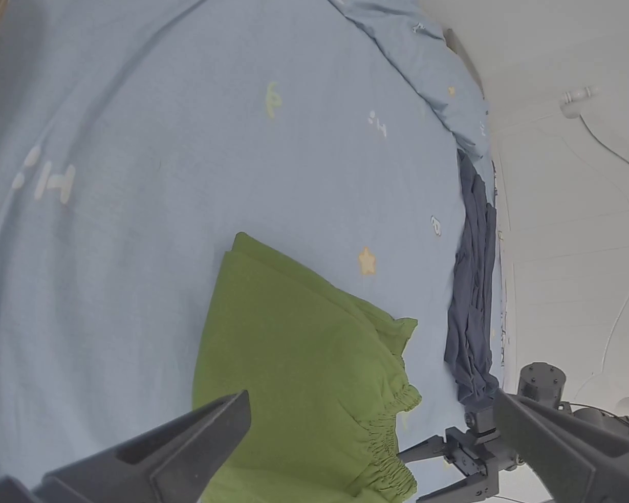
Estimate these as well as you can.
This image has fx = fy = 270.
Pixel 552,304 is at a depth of 63.6 cm.
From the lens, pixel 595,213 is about 58.8 cm away.
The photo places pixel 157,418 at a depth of 16.6 cm.
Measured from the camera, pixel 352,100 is 37.8 cm away.
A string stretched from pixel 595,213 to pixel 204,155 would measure 111.2 cm.
